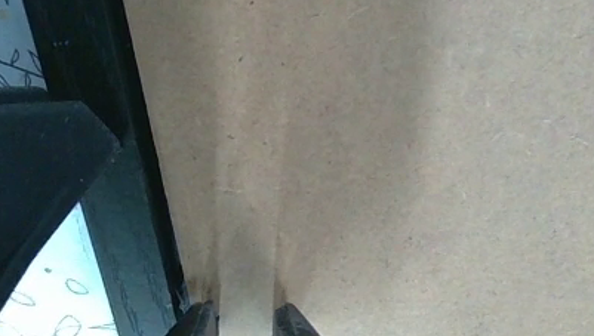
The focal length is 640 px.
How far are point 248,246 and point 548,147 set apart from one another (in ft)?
0.221

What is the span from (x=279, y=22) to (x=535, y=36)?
1.93 inches

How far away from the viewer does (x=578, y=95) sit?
13.4 centimetres

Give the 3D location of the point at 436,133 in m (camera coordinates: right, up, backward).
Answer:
(0.028, 0.007, -0.136)

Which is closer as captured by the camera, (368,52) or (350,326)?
(368,52)

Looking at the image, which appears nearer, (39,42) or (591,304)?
(39,42)

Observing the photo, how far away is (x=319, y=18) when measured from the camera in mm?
127

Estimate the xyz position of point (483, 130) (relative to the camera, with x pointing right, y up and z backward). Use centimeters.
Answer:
(3.8, 0.7, -13.6)

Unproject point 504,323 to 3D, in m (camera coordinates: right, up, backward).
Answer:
(0.050, -0.038, -0.155)

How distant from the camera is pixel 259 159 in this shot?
13.8 centimetres

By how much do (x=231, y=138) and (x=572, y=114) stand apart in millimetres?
69

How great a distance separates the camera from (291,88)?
0.132m

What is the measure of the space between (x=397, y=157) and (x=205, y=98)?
0.138 feet

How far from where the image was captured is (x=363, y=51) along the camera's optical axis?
129 mm

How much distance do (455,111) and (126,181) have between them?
70mm

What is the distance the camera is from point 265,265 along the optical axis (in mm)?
148

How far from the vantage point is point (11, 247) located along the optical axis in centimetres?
11.0

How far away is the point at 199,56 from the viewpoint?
0.129 m

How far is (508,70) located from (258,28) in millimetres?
50

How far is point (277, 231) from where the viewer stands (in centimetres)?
14.4

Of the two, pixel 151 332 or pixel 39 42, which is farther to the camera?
pixel 151 332
